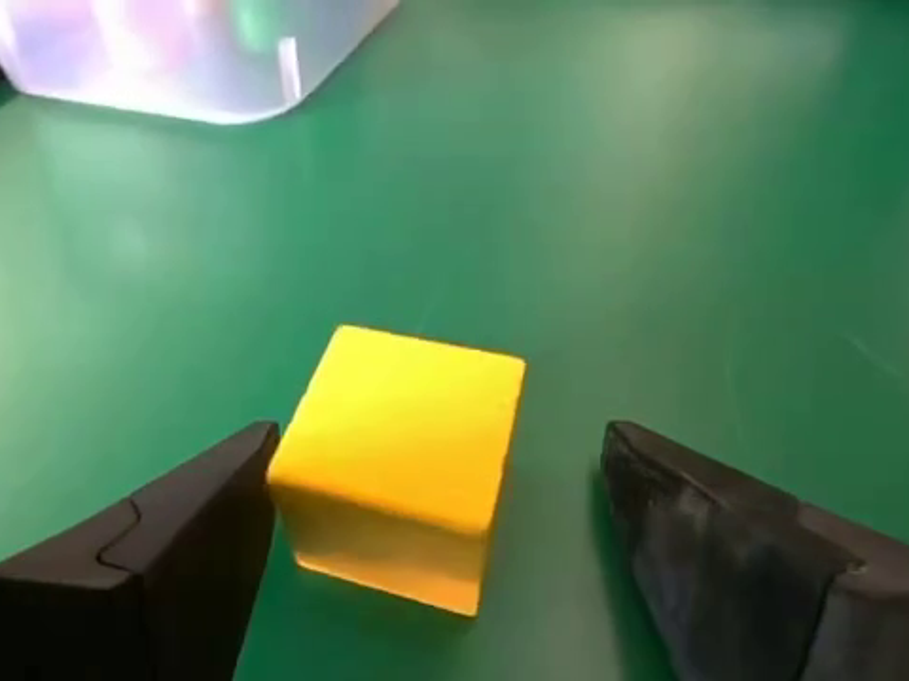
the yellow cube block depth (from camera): 3 inches
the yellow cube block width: 1 inch
